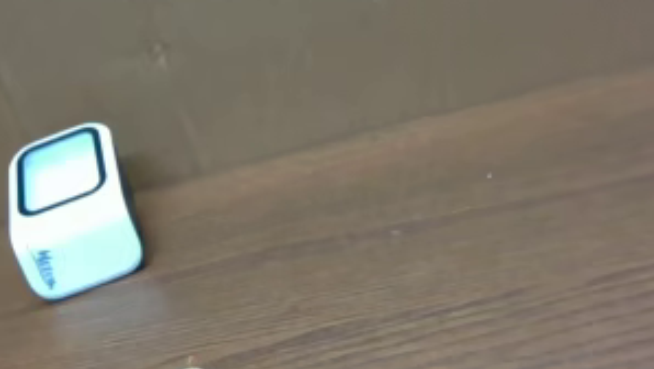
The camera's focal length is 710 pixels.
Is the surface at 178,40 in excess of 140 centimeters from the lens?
No.
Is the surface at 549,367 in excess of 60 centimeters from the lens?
No.
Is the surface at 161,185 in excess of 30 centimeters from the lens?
Yes.
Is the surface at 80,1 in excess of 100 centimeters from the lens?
No.
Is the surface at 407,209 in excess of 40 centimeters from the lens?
Yes.
